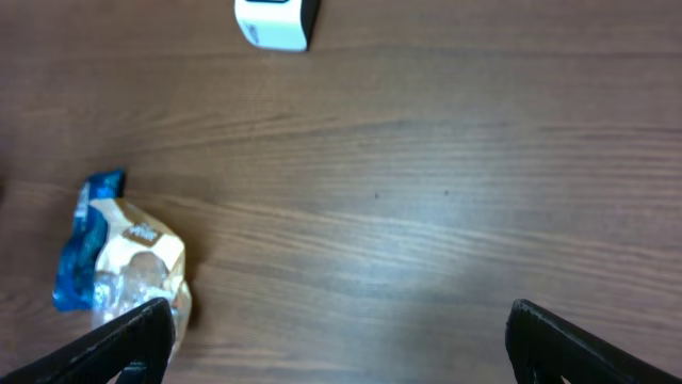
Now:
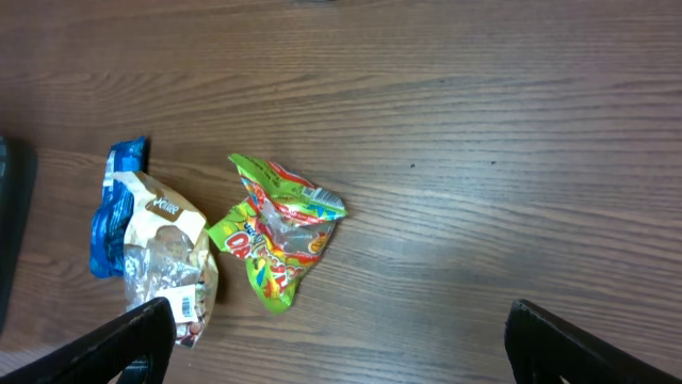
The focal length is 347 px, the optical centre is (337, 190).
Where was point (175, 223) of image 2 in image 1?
[152, 249]
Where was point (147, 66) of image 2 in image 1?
[128, 103]
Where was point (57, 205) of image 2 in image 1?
[20, 237]
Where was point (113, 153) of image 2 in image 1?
[88, 184]
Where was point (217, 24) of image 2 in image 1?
[199, 67]
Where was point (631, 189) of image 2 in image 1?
[559, 215]
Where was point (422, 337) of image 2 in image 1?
[388, 356]
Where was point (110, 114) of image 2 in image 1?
[87, 147]
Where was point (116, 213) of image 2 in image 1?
[88, 243]
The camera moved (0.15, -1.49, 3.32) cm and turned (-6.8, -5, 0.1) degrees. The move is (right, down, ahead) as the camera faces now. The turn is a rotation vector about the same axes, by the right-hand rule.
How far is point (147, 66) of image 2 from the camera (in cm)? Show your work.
Same point in image 1: (128, 103)
Lens distortion: small
With the camera's turn undone = (128, 103) rotated by (6.8, 5, -0.1) degrees = (160, 63)
Shift in x = 160 - 147 = 13 px
Pixels from centre = 160 - 337 = -177 px
Depth = (focal length * move right - pixels from centre * move ahead) / shift = (347 * 0.15 - (-177) * 3.32) / 13 = (52.05 - (-587.64)) / 13 = 639.69 / 13 = 49.2 cm
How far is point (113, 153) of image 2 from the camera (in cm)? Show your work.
Same point in image 1: (88, 184)
Lens distortion: small
With the camera's turn undone = (88, 184) rotated by (6.8, 5, -0.1) degrees = (129, 144)
Shift in x = 129 - 113 = 16 px
Pixels from centre = 129 - 337 = -208 px
Depth = (focal length * move right - pixels from centre * move ahead) / shift = (347 * 0.15 - (-208) * 3.32) / 16 = (52.05 - (-690.56)) / 16 = 742.61 / 16 = 46.4 cm
